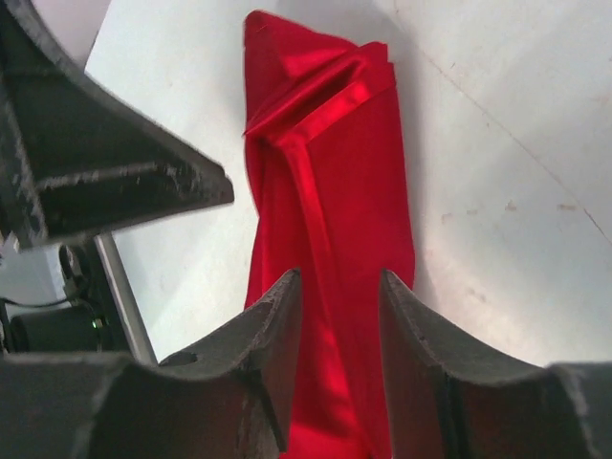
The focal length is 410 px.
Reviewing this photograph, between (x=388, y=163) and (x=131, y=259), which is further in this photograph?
(x=131, y=259)

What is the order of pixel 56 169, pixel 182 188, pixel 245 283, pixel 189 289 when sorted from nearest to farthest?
pixel 56 169
pixel 182 188
pixel 245 283
pixel 189 289

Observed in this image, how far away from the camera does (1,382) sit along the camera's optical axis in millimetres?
34

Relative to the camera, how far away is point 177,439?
4.8 centimetres

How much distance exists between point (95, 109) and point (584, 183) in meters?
0.182

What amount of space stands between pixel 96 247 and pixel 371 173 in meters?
0.315

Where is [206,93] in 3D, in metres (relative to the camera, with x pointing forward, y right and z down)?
(0.285, -0.067, -0.092)

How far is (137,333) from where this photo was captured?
14.24 inches

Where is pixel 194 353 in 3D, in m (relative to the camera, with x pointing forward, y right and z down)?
(0.077, -0.020, 0.023)

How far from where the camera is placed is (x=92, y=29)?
45.8cm

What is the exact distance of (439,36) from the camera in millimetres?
169

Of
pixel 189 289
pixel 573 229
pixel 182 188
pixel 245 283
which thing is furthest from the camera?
pixel 189 289

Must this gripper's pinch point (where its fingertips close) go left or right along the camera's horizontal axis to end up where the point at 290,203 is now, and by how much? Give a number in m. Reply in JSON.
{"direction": "left", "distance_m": 0.020}

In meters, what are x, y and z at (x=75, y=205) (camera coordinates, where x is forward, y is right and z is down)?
(0.172, -0.091, -0.010)

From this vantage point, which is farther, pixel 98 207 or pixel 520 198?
pixel 98 207

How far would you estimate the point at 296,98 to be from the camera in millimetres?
186

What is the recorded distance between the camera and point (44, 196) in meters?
0.165

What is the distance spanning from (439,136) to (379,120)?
2.8 centimetres

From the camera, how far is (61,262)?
1.449ft

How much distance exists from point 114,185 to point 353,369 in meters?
0.129

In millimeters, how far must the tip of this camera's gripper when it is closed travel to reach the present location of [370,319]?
45

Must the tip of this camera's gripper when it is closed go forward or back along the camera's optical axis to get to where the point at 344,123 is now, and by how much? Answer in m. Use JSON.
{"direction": "forward", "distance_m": 0.037}

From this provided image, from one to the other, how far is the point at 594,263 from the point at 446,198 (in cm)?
6.0

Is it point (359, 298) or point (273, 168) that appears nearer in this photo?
point (359, 298)

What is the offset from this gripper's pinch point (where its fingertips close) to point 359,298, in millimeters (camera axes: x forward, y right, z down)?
(36, 12, 14)

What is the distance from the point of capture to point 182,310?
1.037ft
